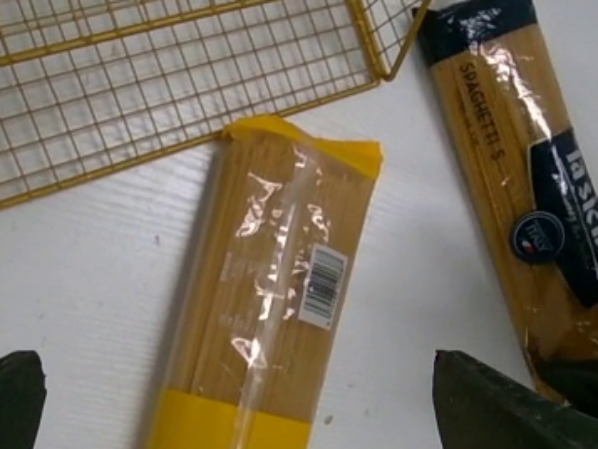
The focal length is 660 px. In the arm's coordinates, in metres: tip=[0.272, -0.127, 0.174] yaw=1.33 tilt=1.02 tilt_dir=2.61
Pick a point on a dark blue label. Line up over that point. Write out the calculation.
Dark blue label: at (587, 262)
Going straight down, the gripper lands at: (93, 350)
Error right in the picture ≈ 0.282 m
Error up in the picture ≈ 0.050 m
Picture right, in the arm's axes = (cos(yaw), sin(yaw)) = (cos(1.33), sin(1.33)) = (0.238, 0.971)
Picture up, in the arm's axes = (-sin(yaw), cos(yaw)) = (-0.971, 0.238)
Move = error right × picture right + error up × picture up = 0.282 × (0.238, 0.971) + 0.050 × (-0.971, 0.238) = (0.019, 0.286) m
New position = tip + move = (0.272, -0.127) + (0.019, 0.286) = (0.291, 0.159) m
Distance to move = √(0.019² + 0.286²) = 0.287 m
Lined up before moving (within 0.02 m)? 0.287 ≥ 0.02, so no
